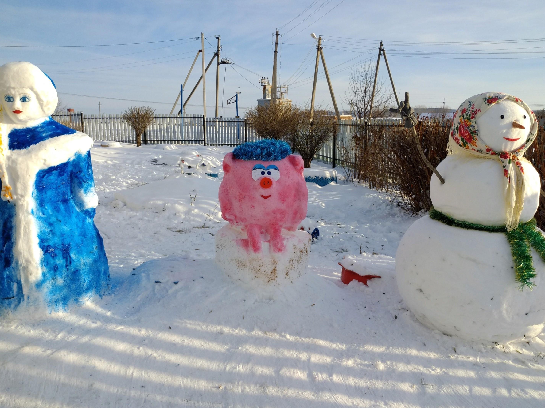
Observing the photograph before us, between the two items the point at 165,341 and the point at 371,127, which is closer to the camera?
the point at 165,341

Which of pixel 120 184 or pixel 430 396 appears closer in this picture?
pixel 430 396

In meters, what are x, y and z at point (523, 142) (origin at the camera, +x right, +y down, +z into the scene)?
(1.52, -0.37, 2.44)

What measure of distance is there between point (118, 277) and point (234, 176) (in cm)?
135

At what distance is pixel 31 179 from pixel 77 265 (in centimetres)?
63

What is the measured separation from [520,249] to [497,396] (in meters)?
0.83

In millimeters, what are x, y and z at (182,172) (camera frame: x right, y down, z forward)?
(-2124, -739, 9351)

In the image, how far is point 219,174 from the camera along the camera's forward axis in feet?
32.8

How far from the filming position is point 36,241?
98.1 inches

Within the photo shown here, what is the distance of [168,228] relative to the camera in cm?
552

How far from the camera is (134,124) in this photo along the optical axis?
18.1m

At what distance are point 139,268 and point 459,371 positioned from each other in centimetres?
255

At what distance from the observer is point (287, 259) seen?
9.79 ft

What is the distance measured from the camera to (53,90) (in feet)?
8.96

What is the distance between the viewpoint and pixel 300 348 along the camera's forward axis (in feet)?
8.17

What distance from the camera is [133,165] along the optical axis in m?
11.1

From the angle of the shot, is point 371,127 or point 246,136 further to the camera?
point 246,136

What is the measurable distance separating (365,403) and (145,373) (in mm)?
1241

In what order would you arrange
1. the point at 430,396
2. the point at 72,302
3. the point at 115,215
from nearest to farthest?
the point at 430,396 < the point at 72,302 < the point at 115,215

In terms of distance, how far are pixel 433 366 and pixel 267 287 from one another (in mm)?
1209

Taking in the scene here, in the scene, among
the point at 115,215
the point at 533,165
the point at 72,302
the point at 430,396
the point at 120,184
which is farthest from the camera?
the point at 120,184

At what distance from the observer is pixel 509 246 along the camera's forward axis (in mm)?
2339

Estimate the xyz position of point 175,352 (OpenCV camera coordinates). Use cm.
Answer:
(-60, 92, 240)
